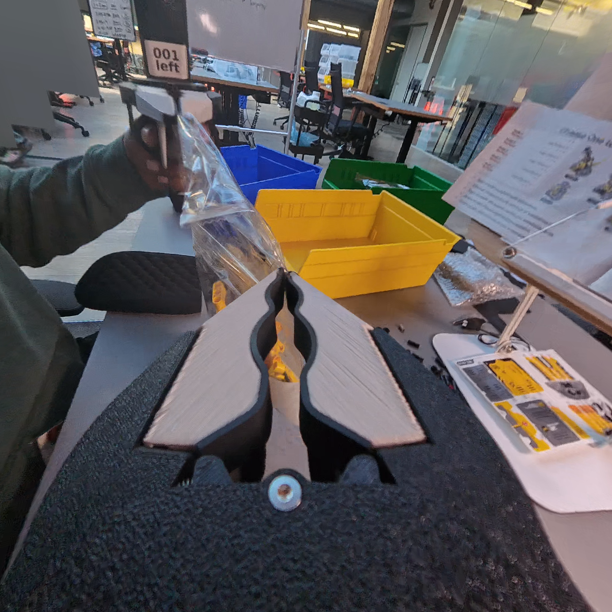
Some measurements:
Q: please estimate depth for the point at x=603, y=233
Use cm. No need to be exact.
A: 28 cm
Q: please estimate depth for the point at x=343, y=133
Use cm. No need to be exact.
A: 336 cm
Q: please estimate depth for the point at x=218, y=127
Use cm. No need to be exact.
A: 240 cm
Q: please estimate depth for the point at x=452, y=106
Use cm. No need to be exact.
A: 511 cm
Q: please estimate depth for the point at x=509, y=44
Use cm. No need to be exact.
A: 423 cm
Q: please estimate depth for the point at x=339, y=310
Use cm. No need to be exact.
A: 11 cm
